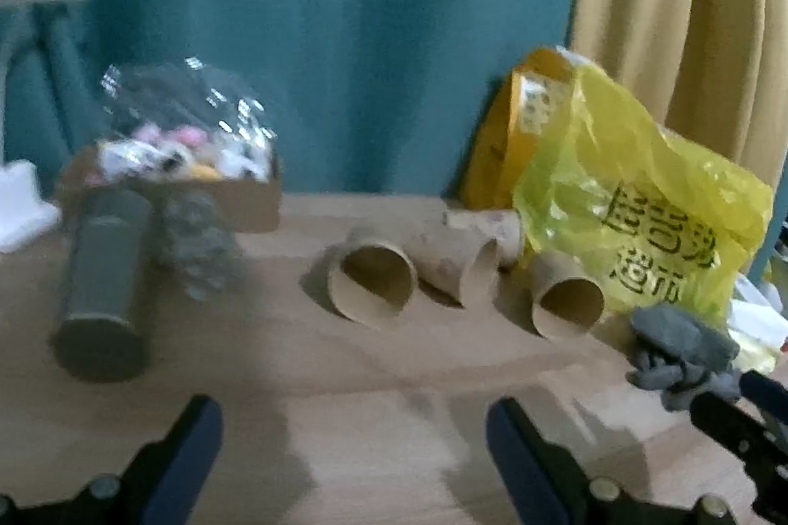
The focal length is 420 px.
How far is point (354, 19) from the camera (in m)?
0.44
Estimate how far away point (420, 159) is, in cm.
55.5
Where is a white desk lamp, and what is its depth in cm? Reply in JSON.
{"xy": [13, 213], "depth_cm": 37.0}
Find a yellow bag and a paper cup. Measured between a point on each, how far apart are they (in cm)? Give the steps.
Yellow bag: pixel (658, 217), depth: about 38.0 cm
Paper cup: pixel (370, 272), depth: about 37.8 cm
Offset across the image: about 34.4 cm
Depth offset = 38.0 - 37.8 = 0.2 cm
Straight-line distance = sqrt(offset across the image^2 + depth offset^2) = sqrt(34.4^2 + 0.2^2) = 34.4 cm
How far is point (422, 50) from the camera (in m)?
0.45
